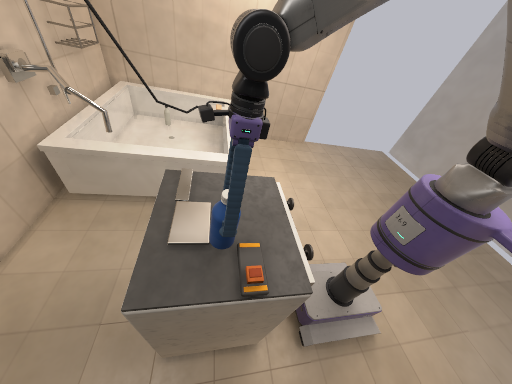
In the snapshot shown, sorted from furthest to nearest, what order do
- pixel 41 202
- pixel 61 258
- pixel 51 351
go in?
pixel 41 202 > pixel 61 258 > pixel 51 351

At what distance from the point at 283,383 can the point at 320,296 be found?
52.1 centimetres

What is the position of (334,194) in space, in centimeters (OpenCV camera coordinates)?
(105.9, 3.4, 254.6)

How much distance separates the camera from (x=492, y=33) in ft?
8.62

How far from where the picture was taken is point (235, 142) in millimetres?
368

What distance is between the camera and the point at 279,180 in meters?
2.52

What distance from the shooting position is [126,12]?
2.03 m

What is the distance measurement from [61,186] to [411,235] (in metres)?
2.58

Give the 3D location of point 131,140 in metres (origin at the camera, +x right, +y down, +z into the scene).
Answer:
(-1.432, -0.592, 2.172)

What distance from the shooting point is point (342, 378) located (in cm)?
116.6

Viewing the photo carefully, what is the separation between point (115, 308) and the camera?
46.49 inches

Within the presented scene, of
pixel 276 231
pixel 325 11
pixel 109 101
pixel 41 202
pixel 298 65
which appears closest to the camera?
pixel 325 11

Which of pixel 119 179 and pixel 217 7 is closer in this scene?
pixel 119 179

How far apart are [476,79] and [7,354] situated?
5434 millimetres

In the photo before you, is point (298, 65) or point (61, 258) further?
point (298, 65)

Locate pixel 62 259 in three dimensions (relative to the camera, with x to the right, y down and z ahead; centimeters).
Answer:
(-134.7, 47.0, 131.5)

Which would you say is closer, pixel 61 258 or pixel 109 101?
pixel 61 258

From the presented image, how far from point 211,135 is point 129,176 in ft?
4.33

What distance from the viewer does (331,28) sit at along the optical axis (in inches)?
10.75

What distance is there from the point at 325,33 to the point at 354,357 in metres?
1.75

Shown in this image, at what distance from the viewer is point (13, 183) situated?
4.224 ft

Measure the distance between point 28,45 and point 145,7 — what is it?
1235 millimetres

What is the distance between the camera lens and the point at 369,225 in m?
2.24
